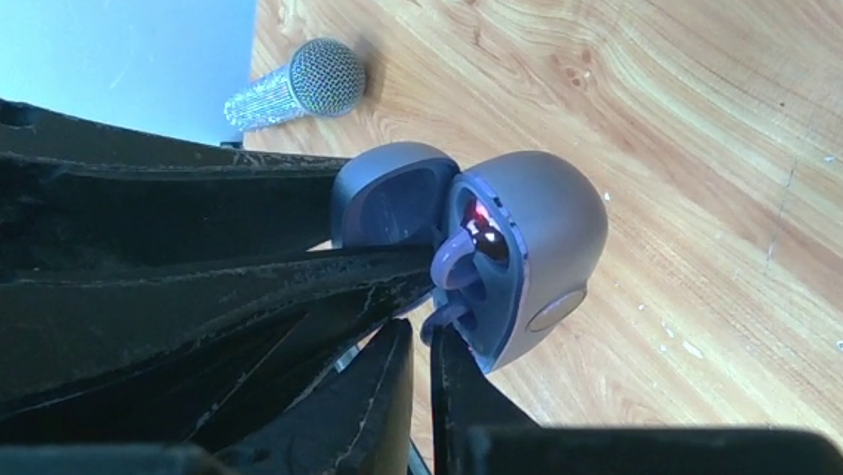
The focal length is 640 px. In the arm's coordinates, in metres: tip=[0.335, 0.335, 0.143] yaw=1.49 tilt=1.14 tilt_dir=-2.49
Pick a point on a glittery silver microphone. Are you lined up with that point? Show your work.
Glittery silver microphone: at (315, 88)
Where the gripper would land if lowered vertically: (734, 279)
Error right in the image ≈ -0.265 m
Error up in the image ≈ 0.092 m
Image right, in the arm's axes = (cos(yaw), sin(yaw)) = (cos(1.49), sin(1.49)) = (0.081, 0.997)
Image up, in the arm's axes = (-sin(yaw), cos(yaw)) = (-0.997, 0.081)
Move = error right × image right + error up × image up = -0.265 × (0.081, 0.997) + 0.092 × (-0.997, 0.081) = (-0.113, -0.257) m
Goal = tip + move = (0.335, 0.335) + (-0.113, -0.257) = (0.222, 0.078) m
Length of the move = √((-0.113)² + (-0.257)²) = 0.281 m
Lined up (within 0.02 m)? 0.281 ≥ 0.02, so no
